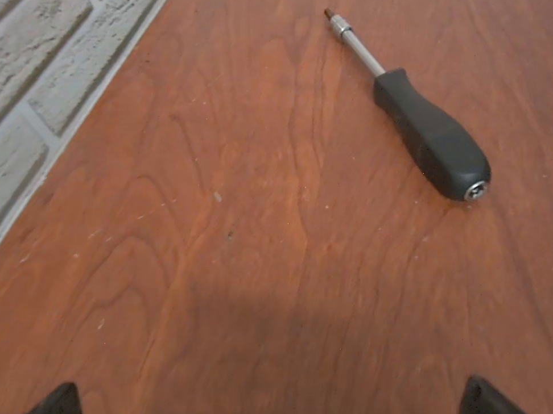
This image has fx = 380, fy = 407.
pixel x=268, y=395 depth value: 17 cm
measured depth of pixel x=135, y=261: 22 cm
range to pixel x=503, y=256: 18 cm
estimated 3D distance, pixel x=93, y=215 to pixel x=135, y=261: 6 cm
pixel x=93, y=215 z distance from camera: 25 cm
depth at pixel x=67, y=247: 24 cm
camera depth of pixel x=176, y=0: 38 cm
